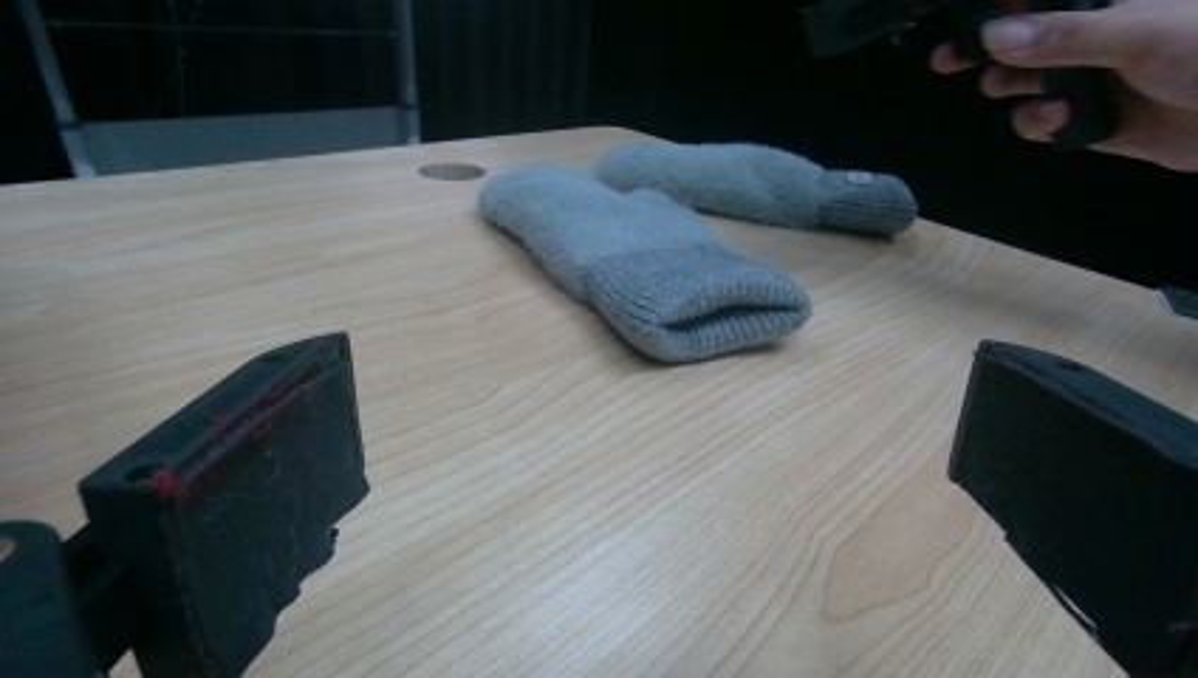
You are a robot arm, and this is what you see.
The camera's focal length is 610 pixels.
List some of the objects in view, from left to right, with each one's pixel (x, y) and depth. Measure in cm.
- gray knit mitten: [654, 269], 25.8 cm
- gray knit mitten: [752, 182], 41.2 cm

